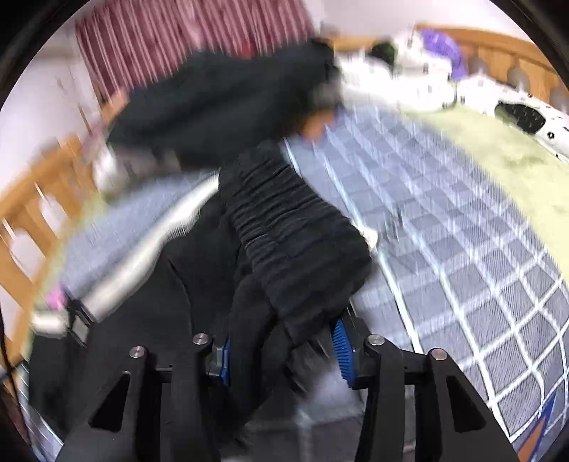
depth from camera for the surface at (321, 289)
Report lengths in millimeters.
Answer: It's roughly 86 millimeters from the lens.
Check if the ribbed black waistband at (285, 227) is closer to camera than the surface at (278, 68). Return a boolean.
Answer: True
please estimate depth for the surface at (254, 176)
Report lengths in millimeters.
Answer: I'd estimate 136 millimeters.
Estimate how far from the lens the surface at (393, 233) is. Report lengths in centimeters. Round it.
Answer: Roughly 19 centimeters from the viewpoint.
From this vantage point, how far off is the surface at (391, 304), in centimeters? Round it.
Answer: Somewhere near 15 centimeters.
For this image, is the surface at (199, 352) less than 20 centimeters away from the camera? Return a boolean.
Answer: True
